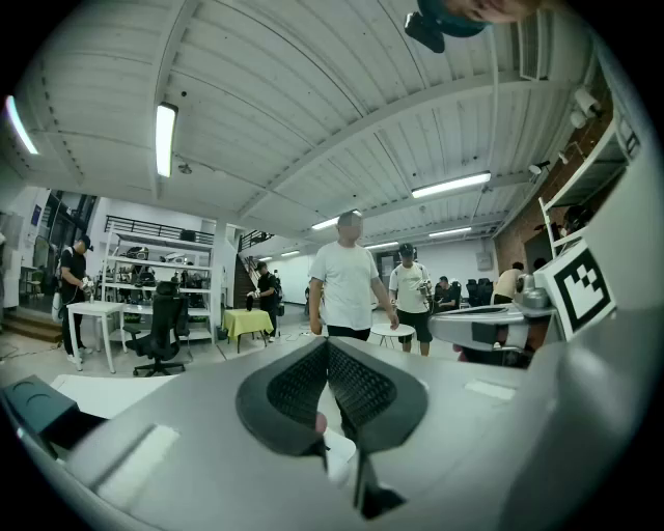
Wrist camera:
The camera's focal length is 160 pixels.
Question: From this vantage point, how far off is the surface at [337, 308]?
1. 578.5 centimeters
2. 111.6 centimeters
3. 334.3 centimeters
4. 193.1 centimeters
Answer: 2

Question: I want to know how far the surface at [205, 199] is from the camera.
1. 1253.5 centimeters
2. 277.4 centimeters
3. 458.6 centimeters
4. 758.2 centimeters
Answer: 2

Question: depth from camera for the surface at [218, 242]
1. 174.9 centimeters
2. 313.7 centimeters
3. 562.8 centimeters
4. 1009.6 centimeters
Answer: 2

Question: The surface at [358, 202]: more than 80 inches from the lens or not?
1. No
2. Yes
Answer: 2

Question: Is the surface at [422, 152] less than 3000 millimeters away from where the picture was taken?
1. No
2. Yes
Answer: 2

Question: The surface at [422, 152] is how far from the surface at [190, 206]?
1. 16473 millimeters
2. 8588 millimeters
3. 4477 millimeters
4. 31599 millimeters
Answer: 3

